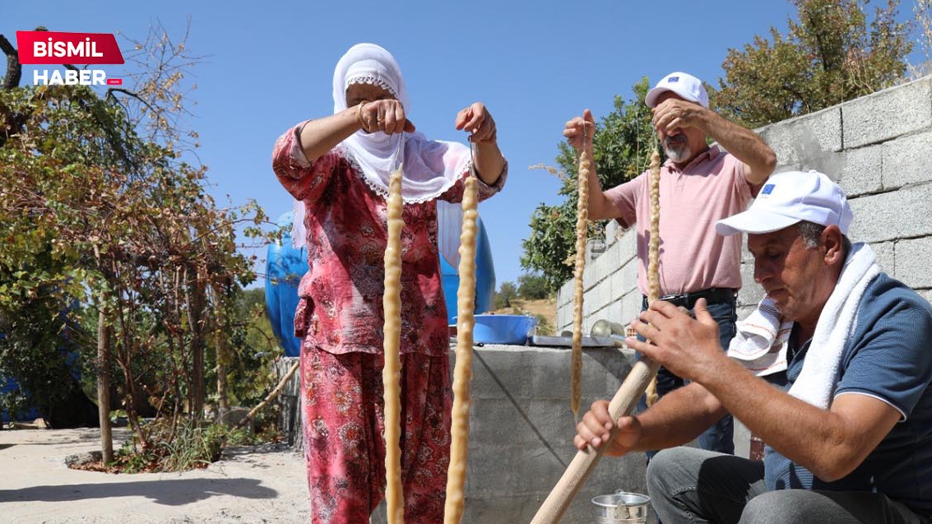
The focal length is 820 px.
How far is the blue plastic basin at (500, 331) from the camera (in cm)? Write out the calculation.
Endpoints: (473, 329), (533, 330)
Actual size ~ 32.3 cm
Size in the image = sqrt((533 - 473)**2 + (330 - 329)**2) = 60 px
Distance = focal length * actual size / size in the image = 820 * 32.3 / 60 = 441.4 cm
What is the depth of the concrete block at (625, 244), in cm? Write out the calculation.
Endpoints: (620, 228), (620, 265)
Actual size ~ 29.6 cm
Size in the image = 265 - 228 = 37 px
Distance = focal length * actual size / size in the image = 820 * 29.6 / 37 = 656.0 cm
